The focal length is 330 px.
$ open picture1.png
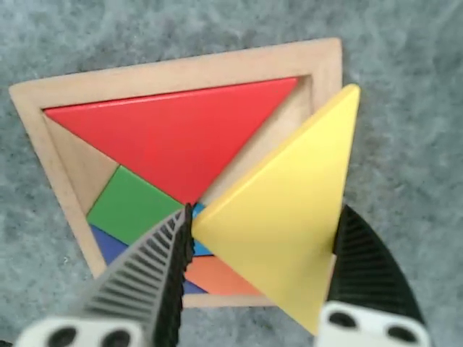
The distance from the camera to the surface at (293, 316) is 126 mm.
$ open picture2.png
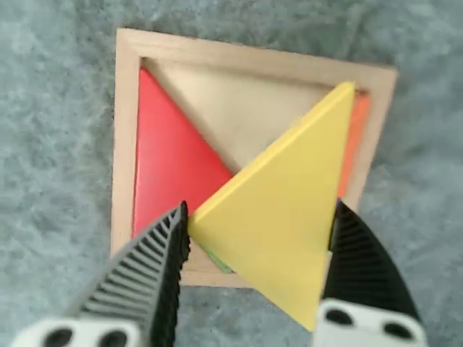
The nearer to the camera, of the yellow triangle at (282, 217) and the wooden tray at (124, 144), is the yellow triangle.
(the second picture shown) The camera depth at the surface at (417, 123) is 165 mm.
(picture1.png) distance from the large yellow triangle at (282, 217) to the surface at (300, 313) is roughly 45 mm
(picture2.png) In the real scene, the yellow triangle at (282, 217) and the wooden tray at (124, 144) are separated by 80 mm, point to point.
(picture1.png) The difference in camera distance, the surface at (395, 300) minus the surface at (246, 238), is -34 mm.
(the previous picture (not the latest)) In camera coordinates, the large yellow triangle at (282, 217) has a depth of 107 mm.
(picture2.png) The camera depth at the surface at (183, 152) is 149 mm.
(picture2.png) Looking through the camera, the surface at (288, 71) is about 143 mm away.
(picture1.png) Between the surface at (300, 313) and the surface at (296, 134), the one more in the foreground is the surface at (296, 134).
